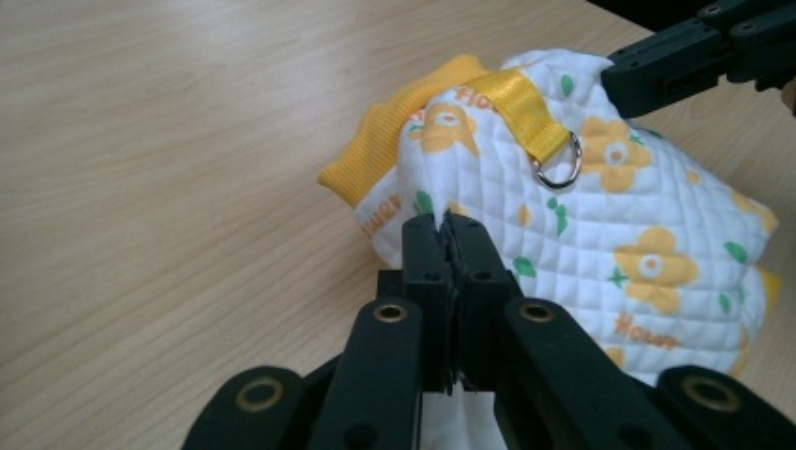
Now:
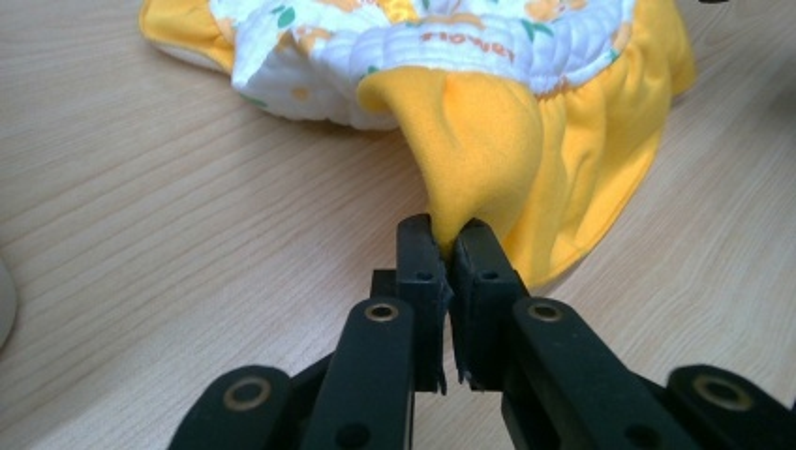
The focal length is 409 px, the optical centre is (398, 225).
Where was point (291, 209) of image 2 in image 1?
[257, 348]
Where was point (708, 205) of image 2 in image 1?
hidden
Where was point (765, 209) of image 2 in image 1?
hidden
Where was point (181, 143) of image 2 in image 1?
[158, 284]
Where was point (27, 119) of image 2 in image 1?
[20, 268]
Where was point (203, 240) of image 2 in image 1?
[170, 387]
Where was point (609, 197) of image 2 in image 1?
hidden
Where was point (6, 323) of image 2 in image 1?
out of view
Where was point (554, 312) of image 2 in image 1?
on the gripper
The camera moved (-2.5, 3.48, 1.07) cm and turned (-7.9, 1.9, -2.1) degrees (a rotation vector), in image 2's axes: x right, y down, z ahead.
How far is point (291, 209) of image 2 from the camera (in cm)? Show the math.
Match in image 1: (257, 348)
Lens distortion: small
Corrected for the turn = (257, 348) rotated by (7.9, -1.9, 2.1) degrees = (243, 284)
Disparity in y = 284 - 209 = 75 px
Pixels from centre = 284 - 225 = 59 px
Depth = (focal length * move down - pixels from centre * move ahead) / disparity = (409 * 3.48 - 59 * 1.07) / 75 = (1423.32 - 63.13) / 75 = 1360.19 / 75 = 18.1 cm
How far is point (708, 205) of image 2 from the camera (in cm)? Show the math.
Match in image 1: hidden, so can't triangulate
Depth ≈ 21.2 cm
